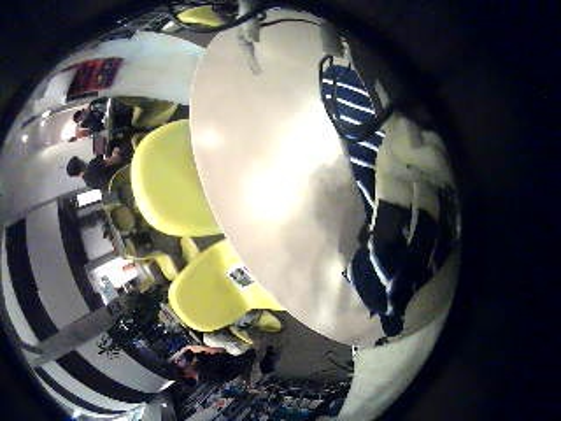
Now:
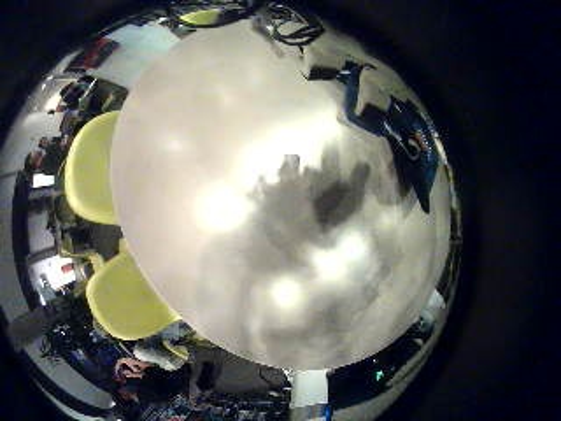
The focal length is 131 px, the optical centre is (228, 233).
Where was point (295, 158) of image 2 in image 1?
[395, 199]
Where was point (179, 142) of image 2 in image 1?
[303, 174]
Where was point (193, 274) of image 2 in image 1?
[315, 281]
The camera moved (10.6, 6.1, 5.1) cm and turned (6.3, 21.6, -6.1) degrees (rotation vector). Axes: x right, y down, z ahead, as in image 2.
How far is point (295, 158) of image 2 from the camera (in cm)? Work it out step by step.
Match in image 1: (395, 199)
Lens distortion: too large to triangulate
Depth by eye ≈ 10.4 cm
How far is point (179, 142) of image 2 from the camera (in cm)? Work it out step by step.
Match in image 1: (303, 174)
Lens distortion: too large to triangulate
Depth by eye ≈ 13.9 cm
